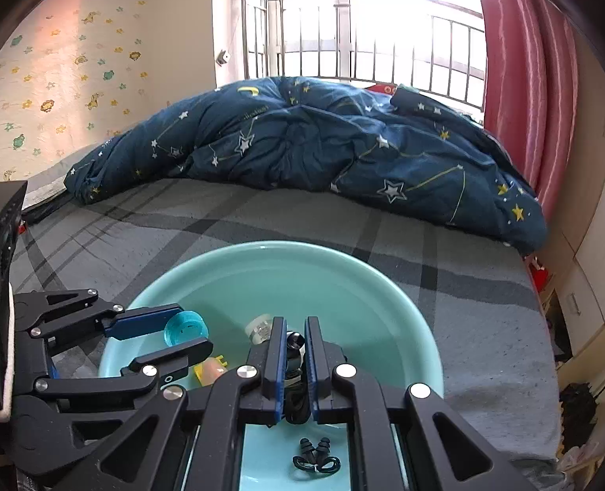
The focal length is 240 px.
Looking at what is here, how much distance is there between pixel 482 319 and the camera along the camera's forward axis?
256 mm

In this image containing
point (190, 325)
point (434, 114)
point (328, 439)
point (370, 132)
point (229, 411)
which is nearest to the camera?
point (229, 411)

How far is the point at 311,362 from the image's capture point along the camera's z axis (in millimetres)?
84

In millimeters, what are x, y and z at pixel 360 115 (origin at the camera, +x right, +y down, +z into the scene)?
(139, -311, 505)

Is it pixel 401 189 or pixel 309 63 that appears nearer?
pixel 401 189

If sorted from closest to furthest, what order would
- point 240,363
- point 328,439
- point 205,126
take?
point 328,439, point 240,363, point 205,126

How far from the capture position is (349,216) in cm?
46.6

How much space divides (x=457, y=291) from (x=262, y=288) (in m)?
0.280

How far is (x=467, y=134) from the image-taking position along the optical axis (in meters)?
0.428

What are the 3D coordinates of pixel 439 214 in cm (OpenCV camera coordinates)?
(26.5, -6.3, 41.5)

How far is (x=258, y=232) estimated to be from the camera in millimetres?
425

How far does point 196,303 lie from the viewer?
0.774 ft

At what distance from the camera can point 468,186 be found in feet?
1.189

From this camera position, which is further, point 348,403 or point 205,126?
point 205,126

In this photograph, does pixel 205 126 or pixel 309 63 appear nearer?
pixel 205 126

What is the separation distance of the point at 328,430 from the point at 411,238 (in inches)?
13.56

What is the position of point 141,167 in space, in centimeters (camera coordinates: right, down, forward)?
(-50.2, -25.7, 61.3)

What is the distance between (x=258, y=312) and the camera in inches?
10.41

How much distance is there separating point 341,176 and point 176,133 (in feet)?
1.552

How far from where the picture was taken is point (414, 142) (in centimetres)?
42.0

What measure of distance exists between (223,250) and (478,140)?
23.07 inches

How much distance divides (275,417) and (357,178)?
0.447 meters

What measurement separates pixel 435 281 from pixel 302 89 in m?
0.613
